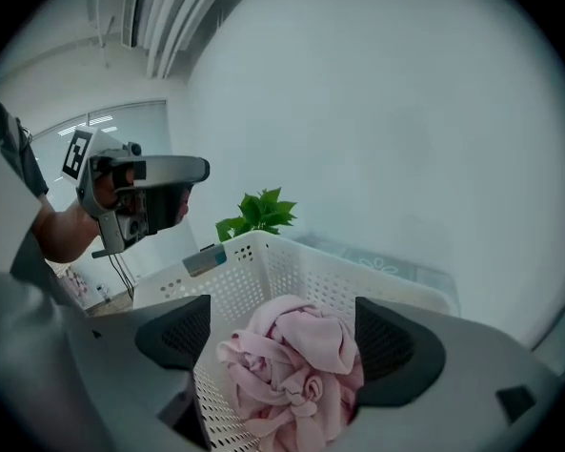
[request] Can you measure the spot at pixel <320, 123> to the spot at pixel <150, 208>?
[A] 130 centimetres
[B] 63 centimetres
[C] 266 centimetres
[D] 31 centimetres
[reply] [B]
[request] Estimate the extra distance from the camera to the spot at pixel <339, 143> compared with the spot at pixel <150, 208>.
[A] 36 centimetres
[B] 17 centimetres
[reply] [A]
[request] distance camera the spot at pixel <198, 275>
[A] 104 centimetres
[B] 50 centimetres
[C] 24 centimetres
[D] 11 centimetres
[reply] [C]
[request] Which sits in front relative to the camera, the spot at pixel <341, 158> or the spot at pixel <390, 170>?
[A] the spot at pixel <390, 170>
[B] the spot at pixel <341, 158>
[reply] [A]
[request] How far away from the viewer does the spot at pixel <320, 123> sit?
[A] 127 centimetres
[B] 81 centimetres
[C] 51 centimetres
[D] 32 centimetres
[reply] [C]
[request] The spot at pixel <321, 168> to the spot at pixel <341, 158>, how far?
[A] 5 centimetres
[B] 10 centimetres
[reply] [B]
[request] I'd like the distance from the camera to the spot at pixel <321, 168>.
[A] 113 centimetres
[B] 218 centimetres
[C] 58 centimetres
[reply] [C]
